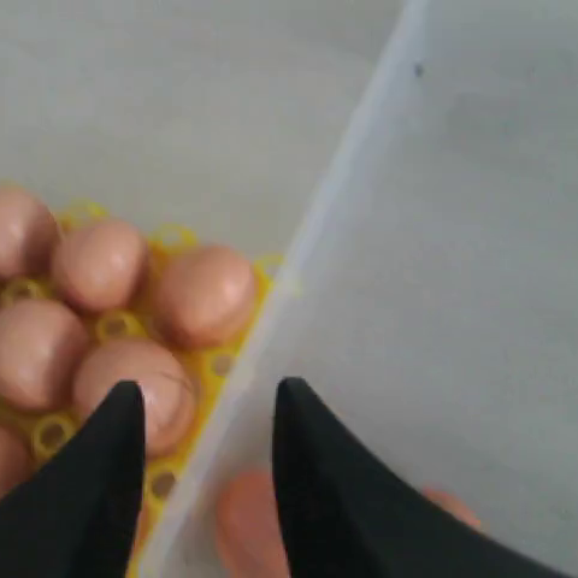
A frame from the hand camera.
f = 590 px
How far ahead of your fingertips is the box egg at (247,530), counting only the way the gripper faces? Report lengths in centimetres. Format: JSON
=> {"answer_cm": 5.7}
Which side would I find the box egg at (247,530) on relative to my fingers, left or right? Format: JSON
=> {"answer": "right"}
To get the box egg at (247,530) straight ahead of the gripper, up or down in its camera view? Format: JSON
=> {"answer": "down"}
